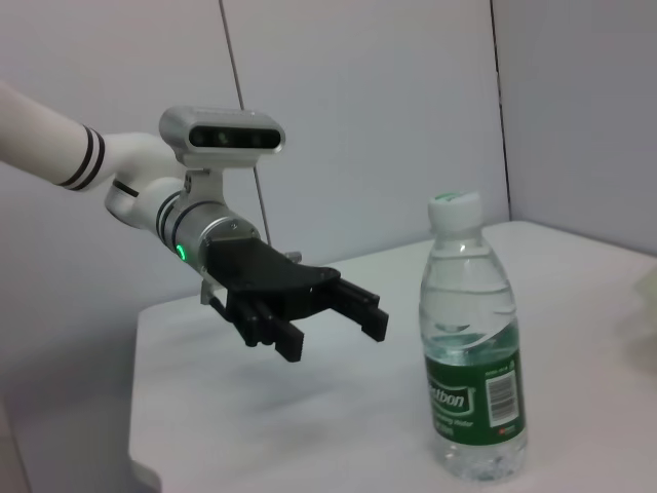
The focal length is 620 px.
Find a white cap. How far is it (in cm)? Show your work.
Location: (455, 213)
Edge pixels: (429, 214), (481, 210)
Apparent size = sqrt((481 - 429)**2 + (214 - 210)**2) = 52 px
Real size ~ 3.0 cm
Depth = focal length * real size / apparent size = 620 * 3.0 / 52 = 35.8 cm
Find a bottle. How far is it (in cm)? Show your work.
Location: (468, 326)
Edge pixels: (423, 343), (518, 330)
Apparent size = sqrt((518 - 423)**2 + (343 - 330)**2) = 96 px
Real size ~ 5.7 cm
Depth = focal length * real size / apparent size = 620 * 5.7 / 96 = 36.8 cm
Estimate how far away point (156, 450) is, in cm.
49.8
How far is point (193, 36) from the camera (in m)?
0.820
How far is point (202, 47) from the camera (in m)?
0.826
